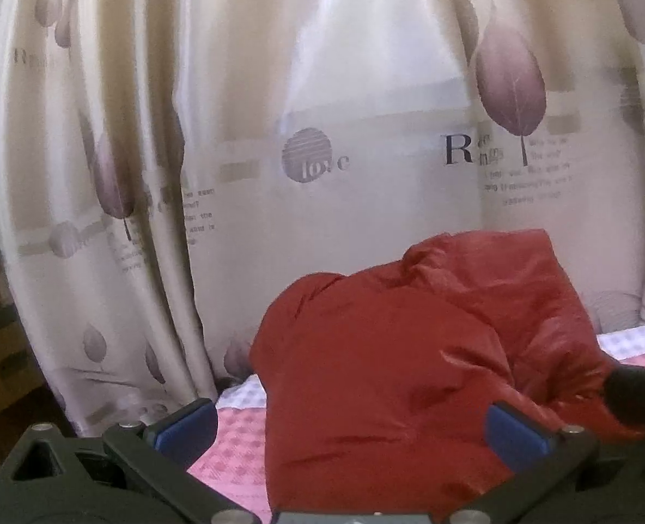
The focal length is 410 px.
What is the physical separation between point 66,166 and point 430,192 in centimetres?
69.4

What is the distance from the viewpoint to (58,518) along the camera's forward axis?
0.159ft

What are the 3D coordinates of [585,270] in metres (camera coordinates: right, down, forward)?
(0.354, 0.004, 0.469)

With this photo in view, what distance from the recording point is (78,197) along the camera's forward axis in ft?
2.27

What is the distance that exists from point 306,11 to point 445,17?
0.21m

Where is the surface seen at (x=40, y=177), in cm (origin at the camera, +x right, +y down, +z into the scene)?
(-61.8, -19.9, 72.0)

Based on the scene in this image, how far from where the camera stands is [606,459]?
2.58 inches

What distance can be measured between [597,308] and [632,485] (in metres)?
0.53

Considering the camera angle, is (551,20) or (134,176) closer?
(551,20)

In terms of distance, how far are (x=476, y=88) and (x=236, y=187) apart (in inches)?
14.40

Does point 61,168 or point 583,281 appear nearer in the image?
point 583,281

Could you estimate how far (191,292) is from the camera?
63.4cm

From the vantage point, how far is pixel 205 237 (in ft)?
2.02

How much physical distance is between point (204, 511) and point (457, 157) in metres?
0.53

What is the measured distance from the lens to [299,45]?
54.5 cm

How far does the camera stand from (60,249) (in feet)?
2.35

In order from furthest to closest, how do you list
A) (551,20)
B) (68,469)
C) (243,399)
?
1. (243,399)
2. (551,20)
3. (68,469)

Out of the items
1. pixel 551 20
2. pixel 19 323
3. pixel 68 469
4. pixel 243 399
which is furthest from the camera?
pixel 19 323

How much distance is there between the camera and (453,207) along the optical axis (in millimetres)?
528

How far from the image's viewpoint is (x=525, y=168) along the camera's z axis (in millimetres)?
471

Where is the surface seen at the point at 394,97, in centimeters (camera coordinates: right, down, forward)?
(9.3, -22.8, 52.2)

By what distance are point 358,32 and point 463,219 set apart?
0.31 metres

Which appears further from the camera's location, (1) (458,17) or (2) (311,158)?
(2) (311,158)
